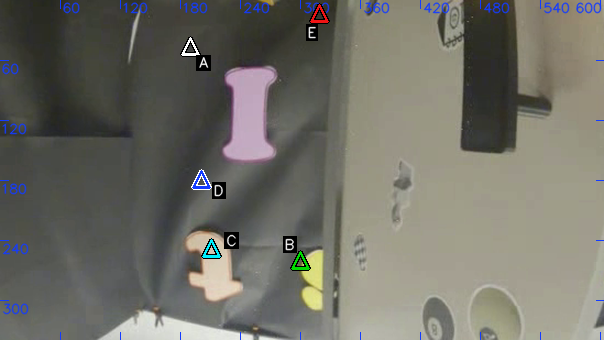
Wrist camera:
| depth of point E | 916 millimeters |
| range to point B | 1009 millimeters |
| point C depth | 1036 millimeters |
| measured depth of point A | 973 millimeters |
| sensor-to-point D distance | 1012 millimeters |
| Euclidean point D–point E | 630 millimeters |
